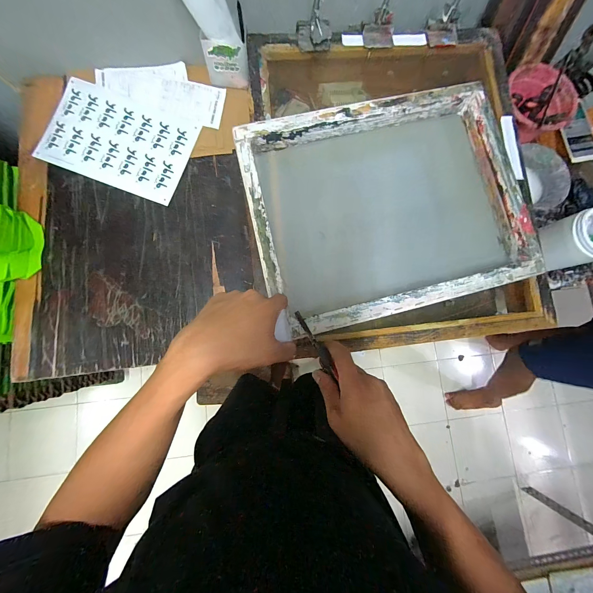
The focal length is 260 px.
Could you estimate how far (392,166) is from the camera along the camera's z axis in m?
0.473

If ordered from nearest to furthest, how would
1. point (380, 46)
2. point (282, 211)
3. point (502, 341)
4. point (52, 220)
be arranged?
point (282, 211), point (380, 46), point (52, 220), point (502, 341)

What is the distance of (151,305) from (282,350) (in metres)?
0.407

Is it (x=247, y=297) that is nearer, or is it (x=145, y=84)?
(x=247, y=297)

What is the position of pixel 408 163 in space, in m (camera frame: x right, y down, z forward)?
(0.207, -0.245, 0.479)

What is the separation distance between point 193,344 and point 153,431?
9.2 centimetres

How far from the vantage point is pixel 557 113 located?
557mm

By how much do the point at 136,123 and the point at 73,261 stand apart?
0.352m

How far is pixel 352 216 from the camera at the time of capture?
1.514 feet

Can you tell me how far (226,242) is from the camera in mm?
594

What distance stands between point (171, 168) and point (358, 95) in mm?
462

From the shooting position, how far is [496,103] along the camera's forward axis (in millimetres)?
501

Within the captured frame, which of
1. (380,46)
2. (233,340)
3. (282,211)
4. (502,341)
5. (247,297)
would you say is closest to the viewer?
(233,340)

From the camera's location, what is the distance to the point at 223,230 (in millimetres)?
596

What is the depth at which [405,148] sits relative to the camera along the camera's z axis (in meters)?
0.484

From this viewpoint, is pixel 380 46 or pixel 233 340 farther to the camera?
pixel 380 46

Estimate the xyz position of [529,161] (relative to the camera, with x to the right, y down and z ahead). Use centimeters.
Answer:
(55.9, -32.4, 62.0)

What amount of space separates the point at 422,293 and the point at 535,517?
1592 mm

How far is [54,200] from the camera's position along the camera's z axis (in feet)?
1.922

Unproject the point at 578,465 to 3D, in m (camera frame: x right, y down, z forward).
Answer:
(1.445, 0.863, 1.324)

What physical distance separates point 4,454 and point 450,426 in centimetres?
217.9

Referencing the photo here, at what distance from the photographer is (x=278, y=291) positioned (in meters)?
0.396

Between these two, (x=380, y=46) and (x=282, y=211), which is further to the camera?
(x=380, y=46)
